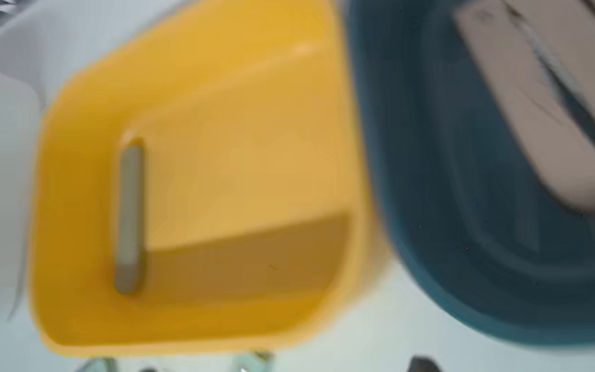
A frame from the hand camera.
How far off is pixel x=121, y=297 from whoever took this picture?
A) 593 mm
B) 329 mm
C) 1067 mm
B)
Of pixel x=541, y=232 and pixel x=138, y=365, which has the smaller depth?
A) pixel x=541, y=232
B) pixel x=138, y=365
A)
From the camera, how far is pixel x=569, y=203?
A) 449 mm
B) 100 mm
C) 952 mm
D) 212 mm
D)
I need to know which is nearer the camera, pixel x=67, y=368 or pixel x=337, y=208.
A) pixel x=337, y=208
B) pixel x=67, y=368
A)
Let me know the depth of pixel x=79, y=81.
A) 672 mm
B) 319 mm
B)
